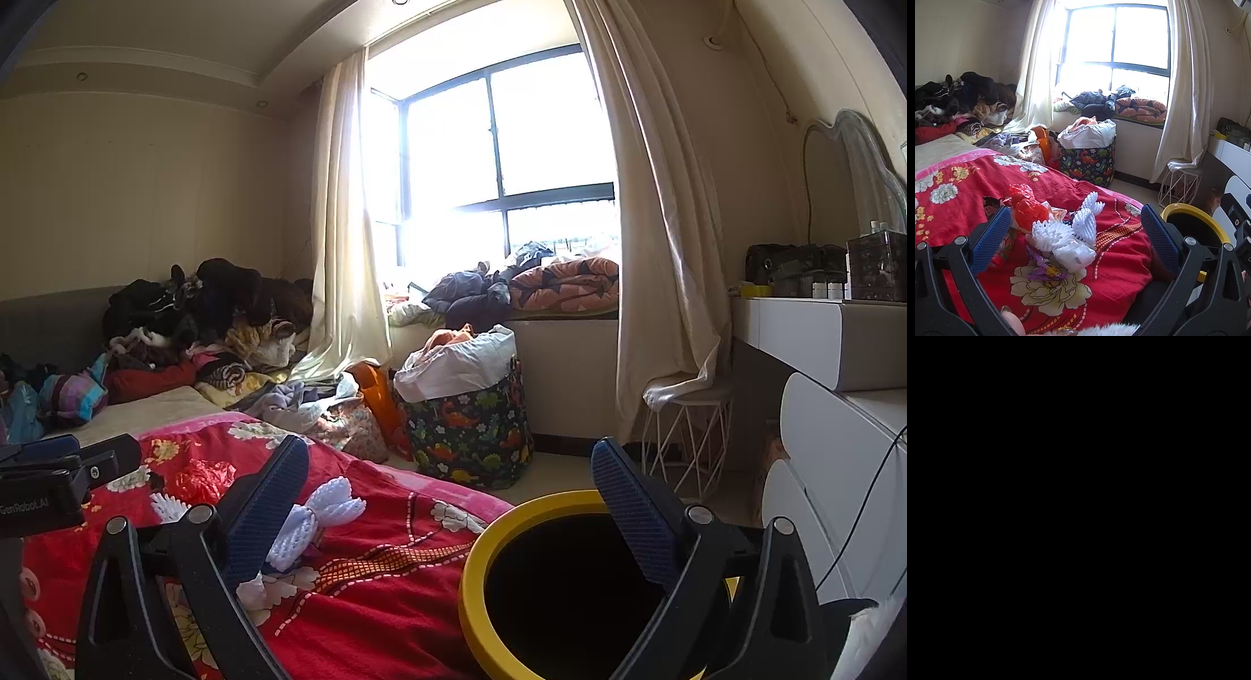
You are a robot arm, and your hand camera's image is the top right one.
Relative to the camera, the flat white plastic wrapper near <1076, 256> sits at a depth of 19.9cm.
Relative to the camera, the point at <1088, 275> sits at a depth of 22.9cm.
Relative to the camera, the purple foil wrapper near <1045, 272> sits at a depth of 20.3cm.
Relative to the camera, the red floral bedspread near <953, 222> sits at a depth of 25.1cm.
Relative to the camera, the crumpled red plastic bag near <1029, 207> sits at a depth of 22.9cm.
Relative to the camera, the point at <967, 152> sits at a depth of 68.5cm.
